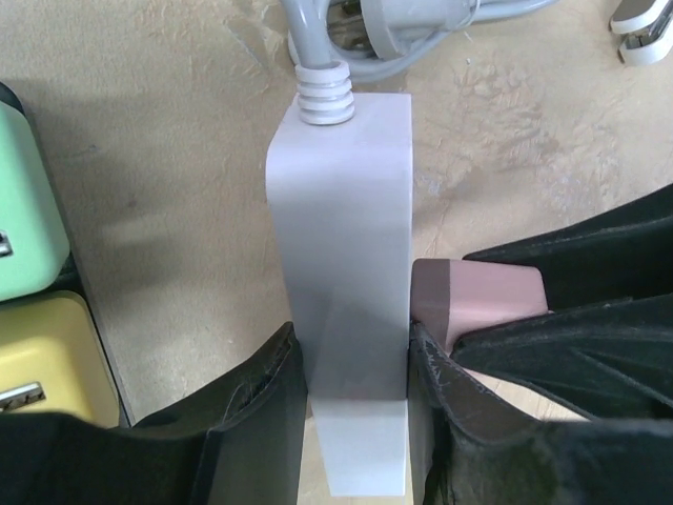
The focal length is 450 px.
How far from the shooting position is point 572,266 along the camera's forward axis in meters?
0.151

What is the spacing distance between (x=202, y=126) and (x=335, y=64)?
0.095 meters

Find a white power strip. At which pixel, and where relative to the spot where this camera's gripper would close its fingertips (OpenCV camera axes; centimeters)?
[349,230], offset (-0.5, -3.1, -4.7)

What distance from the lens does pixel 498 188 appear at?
10.40 inches

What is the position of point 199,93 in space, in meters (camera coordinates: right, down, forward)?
(-0.052, -0.061, 0.179)

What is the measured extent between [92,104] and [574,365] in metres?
0.183

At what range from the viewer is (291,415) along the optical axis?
0.365ft

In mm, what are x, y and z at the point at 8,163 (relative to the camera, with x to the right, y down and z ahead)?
(-62, -17, 93)

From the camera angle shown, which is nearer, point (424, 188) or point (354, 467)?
point (354, 467)

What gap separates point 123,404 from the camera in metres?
0.183

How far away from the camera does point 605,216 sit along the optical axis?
14.4cm

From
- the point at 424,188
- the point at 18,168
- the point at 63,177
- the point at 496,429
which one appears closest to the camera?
the point at 496,429

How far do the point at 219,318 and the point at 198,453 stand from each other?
0.143 meters

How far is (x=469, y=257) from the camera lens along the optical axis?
0.160m

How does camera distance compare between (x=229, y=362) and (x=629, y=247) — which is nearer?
(x=629, y=247)

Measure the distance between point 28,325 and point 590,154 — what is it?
328mm

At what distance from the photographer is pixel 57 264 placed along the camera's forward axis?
0.330ft

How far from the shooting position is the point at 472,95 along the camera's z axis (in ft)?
0.801
